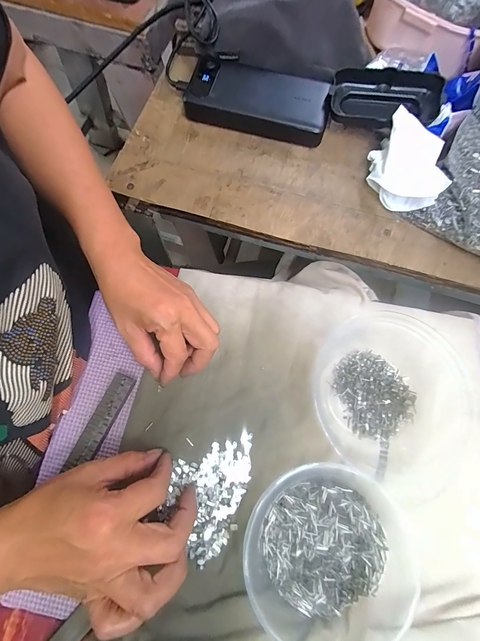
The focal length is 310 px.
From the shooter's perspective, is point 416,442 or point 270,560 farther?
point 416,442

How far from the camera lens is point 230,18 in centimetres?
32.6

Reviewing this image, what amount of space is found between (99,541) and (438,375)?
315mm

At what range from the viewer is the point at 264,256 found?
568 millimetres

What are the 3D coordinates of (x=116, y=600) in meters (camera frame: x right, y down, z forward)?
(-0.077, 0.174, 0.194)

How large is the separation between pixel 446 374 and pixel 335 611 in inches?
8.84

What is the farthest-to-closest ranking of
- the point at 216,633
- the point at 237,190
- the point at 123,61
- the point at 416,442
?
the point at 123,61, the point at 237,190, the point at 416,442, the point at 216,633

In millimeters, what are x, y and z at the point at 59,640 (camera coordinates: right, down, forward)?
(-137, 243, 237)

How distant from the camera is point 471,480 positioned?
284 millimetres

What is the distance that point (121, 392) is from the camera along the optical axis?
0.284 m

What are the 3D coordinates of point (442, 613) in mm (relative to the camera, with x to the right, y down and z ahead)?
(162, 233, 249)

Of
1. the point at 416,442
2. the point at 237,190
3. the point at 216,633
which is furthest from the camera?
the point at 237,190

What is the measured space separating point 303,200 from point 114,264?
0.202 m

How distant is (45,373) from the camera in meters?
0.225

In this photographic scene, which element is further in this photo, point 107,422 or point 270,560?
point 107,422

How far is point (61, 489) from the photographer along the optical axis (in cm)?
21.4

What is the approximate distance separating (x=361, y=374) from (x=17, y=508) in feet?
0.960

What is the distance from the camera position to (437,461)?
286 mm

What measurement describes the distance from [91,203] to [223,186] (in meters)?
0.135

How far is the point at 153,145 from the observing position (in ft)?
1.134

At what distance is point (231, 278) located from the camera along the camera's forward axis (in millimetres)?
339

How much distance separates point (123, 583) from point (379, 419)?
23.7 cm

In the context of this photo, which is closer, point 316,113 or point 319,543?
point 319,543
